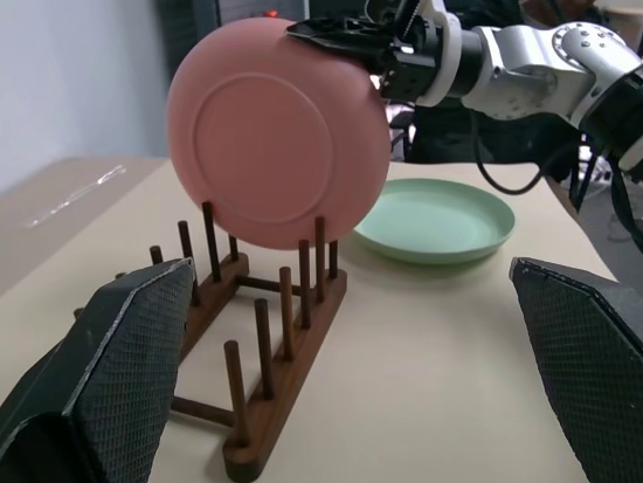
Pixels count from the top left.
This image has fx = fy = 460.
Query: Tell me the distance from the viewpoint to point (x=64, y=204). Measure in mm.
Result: Maybe 617 mm.
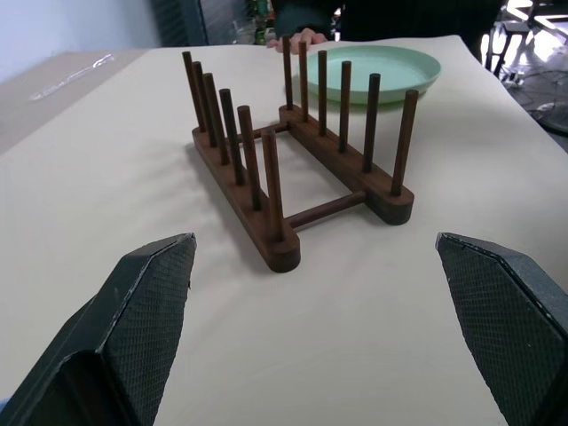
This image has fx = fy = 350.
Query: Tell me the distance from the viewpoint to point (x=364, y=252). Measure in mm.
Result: Maybe 232 mm.
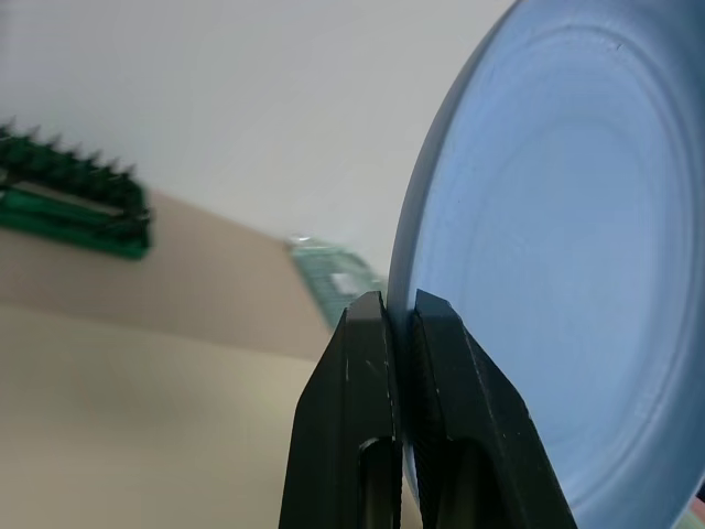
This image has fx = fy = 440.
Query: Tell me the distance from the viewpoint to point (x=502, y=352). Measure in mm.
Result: Maybe 129 mm.
